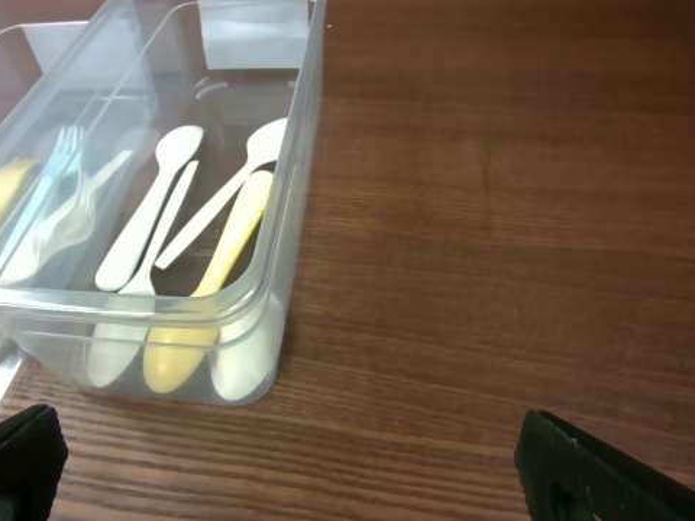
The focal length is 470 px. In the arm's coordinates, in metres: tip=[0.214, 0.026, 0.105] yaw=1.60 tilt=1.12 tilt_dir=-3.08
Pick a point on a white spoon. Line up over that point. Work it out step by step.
White spoon: at (175, 149)
Where the gripper would land: below the picture
Offset right in the picture: about -0.092 m
Offset up in the picture: about 0.248 m
Picture right, in the arm's axes = (cos(yaw), sin(yaw)) = (cos(1.60), sin(1.60)) = (-0.029, 1.000)
Picture up, in the arm's axes = (-sin(yaw), cos(yaw)) = (-1.000, -0.029)
Move = offset right * picture right + offset up * picture up = -0.092 * (-0.029, 1.000) + 0.248 * (-1.000, -0.029) = (-0.245, -0.099) m
New position = tip + move = (0.214, 0.026) + (-0.245, -0.099) = (-0.031, -0.073) m
Length of the move = sqrt((-0.245)^2 + (-0.099)^2) = 0.264 m
Lined up before moving (within 0.02 m)? 0.264 >= 0.02, so no
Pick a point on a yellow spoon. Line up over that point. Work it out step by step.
Yellow spoon: at (170, 362)
Where the gripper would land: below the picture
Offset right in the picture: about -0.052 m
Offset up in the picture: about 0.054 m
Picture right, in the arm's axes = (cos(yaw), sin(yaw)) = (cos(1.60), sin(1.60)) = (-0.029, 1.000)
Picture up, in the arm's axes = (-sin(yaw), cos(yaw)) = (-1.000, -0.029)
Move = offset right * picture right + offset up * picture up = -0.052 * (-0.029, 1.000) + 0.054 * (-1.000, -0.029) = (-0.052, -0.054) m
New position = tip + move = (0.214, 0.026) + (-0.052, -0.054) = (0.162, -0.028) m
Length of the move = sqrt((-0.052)^2 + (-0.054)^2) = 0.075 m
Lined up before moving (within 0.02 m)? 0.075 >= 0.02, so no
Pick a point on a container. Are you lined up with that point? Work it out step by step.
Container: at (217, 70)
Where the gripper would land: below the picture
Offset right in the picture: about -0.073 m
Offset up in the picture: about 0.358 m
Picture right, in the arm's axes = (cos(yaw), sin(yaw)) = (cos(1.60), sin(1.60)) = (-0.029, 1.000)
Picture up, in the arm's axes = (-sin(yaw), cos(yaw)) = (-1.000, -0.029)
Move = offset right * picture right + offset up * picture up = -0.073 * (-0.029, 1.000) + 0.358 * (-1.000, -0.029) = (-0.356, -0.083) m
New position = tip + move = (0.214, 0.026) + (-0.356, -0.083) = (-0.142, -0.057) m
Length of the move = sqrt((-0.356)^2 + (-0.083)^2) = 0.366 m
Lined up (within 0.02 m)? 0.366 >= 0.02, so no
